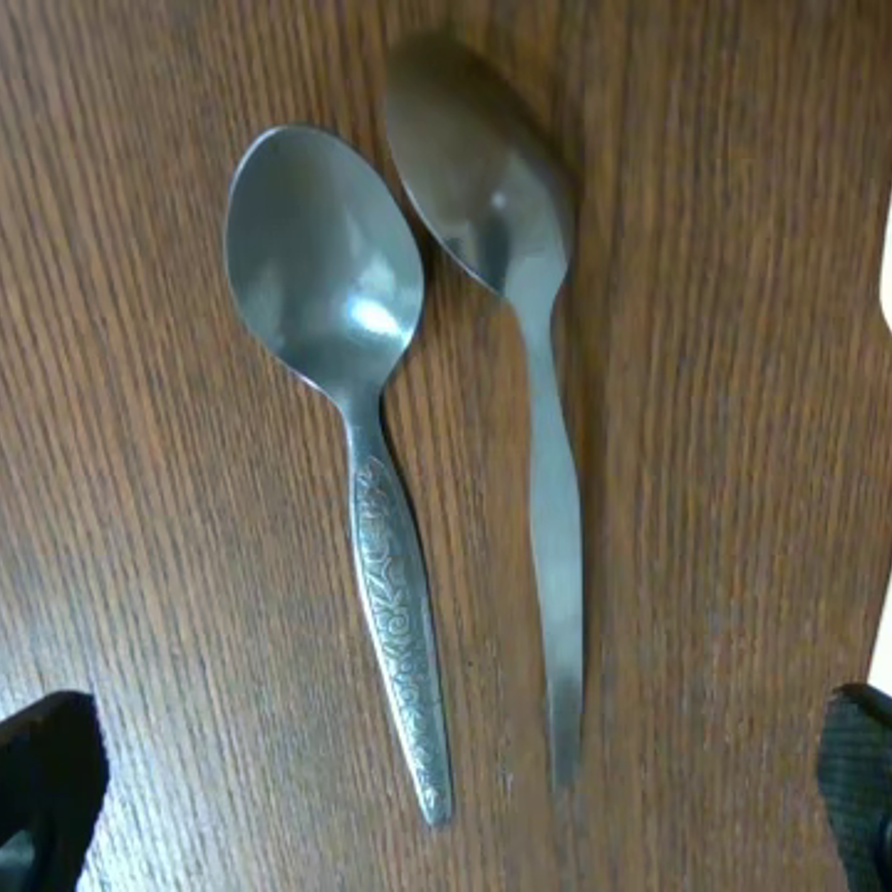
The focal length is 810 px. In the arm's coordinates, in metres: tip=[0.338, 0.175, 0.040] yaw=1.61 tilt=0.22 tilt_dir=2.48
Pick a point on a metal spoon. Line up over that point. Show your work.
Metal spoon: at (320, 246)
Where the gripper would land: (423, 558)
Error right in the picture: about -0.016 m
Error up in the picture: about 0.054 m
Picture right, in the arm's axes = (cos(yaw), sin(yaw)) = (cos(1.61), sin(1.61)) = (-0.039, 0.999)
Picture up, in the arm's axes = (-sin(yaw), cos(yaw)) = (-0.999, -0.039)
Move = error right * picture right + error up * picture up = -0.016 * (-0.039, 0.999) + 0.054 * (-0.999, -0.039) = (-0.053, -0.018) m
Goal = tip + move = (0.338, 0.175) + (-0.053, -0.018) = (0.285, 0.157) m
Length of the move = sqrt((-0.053)^2 + (-0.018)^2) = 0.056 m
Already lined up (within 0.02 m)? 0.056 >= 0.02, so no
